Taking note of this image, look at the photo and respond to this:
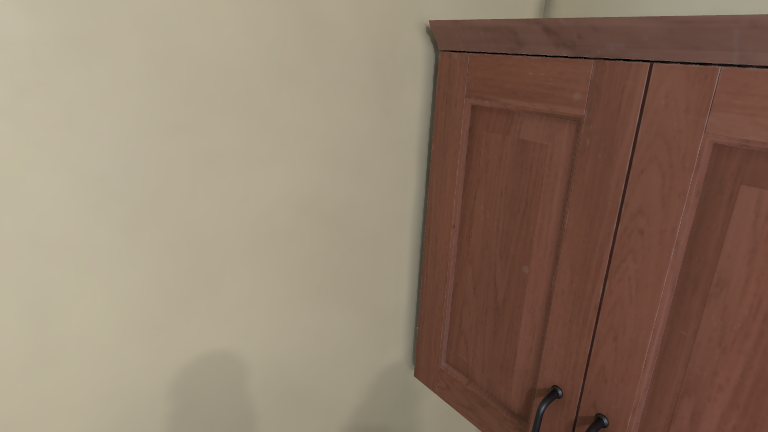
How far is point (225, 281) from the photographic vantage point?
77.0cm

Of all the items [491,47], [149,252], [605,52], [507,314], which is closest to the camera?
[605,52]

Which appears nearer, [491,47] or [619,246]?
[619,246]

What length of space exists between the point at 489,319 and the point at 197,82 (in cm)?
58.5

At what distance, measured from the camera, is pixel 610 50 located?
0.596m

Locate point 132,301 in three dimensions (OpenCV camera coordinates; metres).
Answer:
(-0.354, 0.120, 0.692)

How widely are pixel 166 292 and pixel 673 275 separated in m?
0.676

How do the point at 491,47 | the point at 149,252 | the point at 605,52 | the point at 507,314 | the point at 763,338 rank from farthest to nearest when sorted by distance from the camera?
the point at 507,314
the point at 491,47
the point at 149,252
the point at 605,52
the point at 763,338

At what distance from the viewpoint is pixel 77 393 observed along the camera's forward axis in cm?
68.3

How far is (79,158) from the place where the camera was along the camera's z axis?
0.604 meters

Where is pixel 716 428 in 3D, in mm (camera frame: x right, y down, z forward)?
(386, 247, 572)

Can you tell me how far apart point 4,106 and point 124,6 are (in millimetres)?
175

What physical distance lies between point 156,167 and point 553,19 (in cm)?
55.3

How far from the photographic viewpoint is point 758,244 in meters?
0.510

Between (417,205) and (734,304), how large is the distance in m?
0.554

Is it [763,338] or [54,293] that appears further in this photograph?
[54,293]

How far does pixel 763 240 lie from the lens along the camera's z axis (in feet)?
1.659

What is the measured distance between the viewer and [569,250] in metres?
0.689

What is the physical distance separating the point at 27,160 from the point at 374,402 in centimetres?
78.9

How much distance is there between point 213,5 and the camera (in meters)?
0.646

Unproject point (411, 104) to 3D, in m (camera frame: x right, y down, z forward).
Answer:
(0.050, -0.202, 0.893)

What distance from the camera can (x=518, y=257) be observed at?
0.765 m

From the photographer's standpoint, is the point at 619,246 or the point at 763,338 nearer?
the point at 763,338
